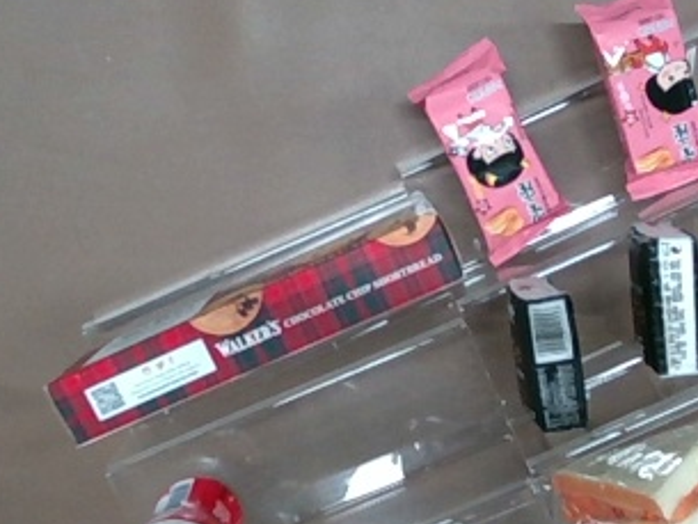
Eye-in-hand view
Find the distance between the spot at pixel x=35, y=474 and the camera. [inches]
Around 24.3 in

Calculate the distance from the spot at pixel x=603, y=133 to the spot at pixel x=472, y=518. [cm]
Around 27.0 cm

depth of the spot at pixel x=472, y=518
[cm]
Around 58.9 cm

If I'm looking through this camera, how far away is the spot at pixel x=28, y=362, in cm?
Around 60.8 cm

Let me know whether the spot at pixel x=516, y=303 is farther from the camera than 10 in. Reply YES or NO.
YES

